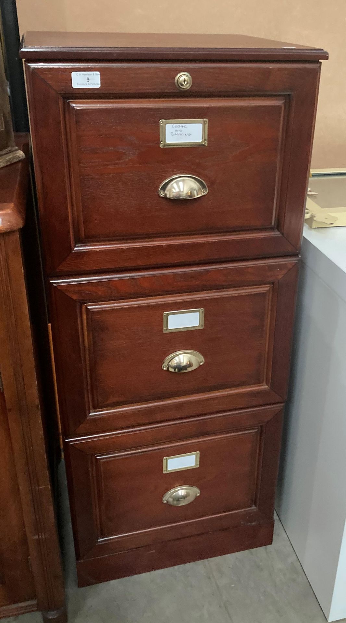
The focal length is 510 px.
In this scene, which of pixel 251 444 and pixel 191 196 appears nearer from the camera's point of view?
pixel 191 196

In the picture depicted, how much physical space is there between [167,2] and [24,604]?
1.34m

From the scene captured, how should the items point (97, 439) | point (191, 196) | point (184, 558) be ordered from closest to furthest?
point (191, 196) → point (97, 439) → point (184, 558)

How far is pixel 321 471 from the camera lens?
3.52 feet

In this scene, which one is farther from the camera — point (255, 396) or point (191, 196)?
point (255, 396)

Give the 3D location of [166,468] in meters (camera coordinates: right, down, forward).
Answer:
(-0.01, 0.33, 1.08)

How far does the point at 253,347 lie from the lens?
101 centimetres

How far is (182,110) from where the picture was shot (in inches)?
30.6

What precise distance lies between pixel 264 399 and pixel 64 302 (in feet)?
1.56

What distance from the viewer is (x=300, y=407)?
1158 millimetres

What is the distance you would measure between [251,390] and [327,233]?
357mm

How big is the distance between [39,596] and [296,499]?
0.61 meters

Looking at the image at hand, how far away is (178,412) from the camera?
1.02m

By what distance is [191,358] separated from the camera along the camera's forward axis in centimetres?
97

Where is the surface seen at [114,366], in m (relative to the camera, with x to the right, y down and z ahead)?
(-0.11, 0.10, 0.94)

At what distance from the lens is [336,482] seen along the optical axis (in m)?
1.01

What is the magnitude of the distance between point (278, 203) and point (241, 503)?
71 centimetres

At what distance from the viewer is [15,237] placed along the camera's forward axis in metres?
0.73

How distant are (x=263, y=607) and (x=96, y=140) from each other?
40.6 inches

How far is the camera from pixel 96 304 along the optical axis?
2.89ft

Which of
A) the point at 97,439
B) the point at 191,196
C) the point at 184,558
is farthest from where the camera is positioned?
the point at 184,558

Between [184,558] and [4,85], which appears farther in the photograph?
[184,558]

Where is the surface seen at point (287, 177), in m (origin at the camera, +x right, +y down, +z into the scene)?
(0.20, -0.23, 0.88)
